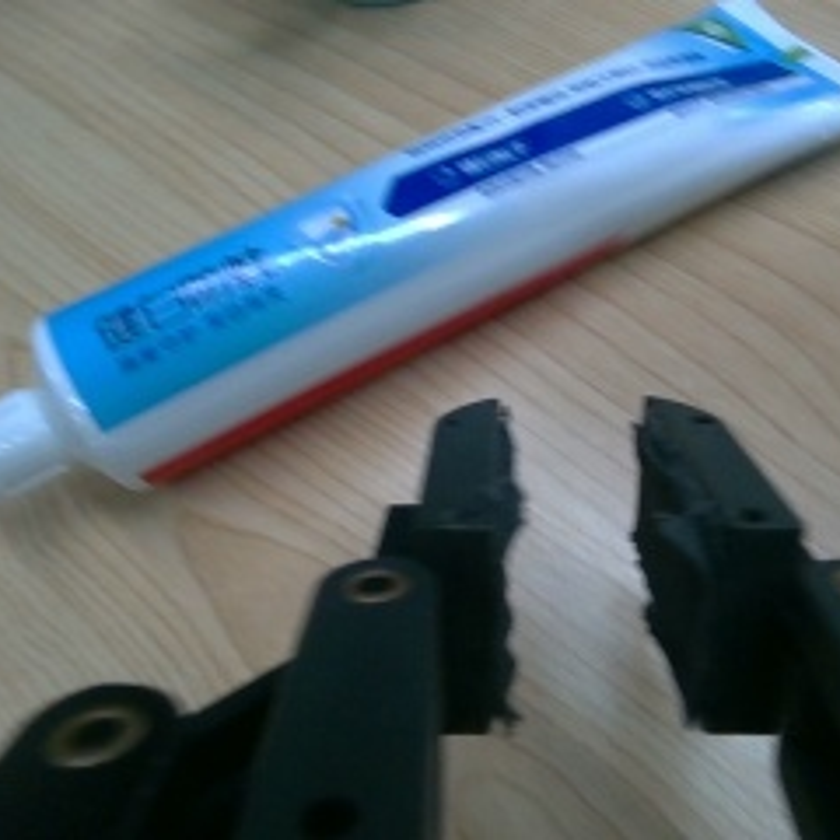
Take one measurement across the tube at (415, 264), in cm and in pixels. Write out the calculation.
True size ≈ 3.7 cm
Edge pixels: (370, 166), (450, 338)
Size in the image = √((450 - 370)² + (338 - 166)²) = 190 px
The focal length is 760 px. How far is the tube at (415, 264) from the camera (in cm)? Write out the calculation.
Depth = focal length × true size / size in the image = 760 × 3.7 / 190 = 14.8 cm
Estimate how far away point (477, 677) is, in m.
0.08
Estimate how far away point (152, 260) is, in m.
0.19
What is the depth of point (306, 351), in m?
0.14
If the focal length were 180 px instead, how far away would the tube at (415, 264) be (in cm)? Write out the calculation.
Depth = focal length × true size / size in the image = 180 × 3.7 / 190 = 3.5 cm
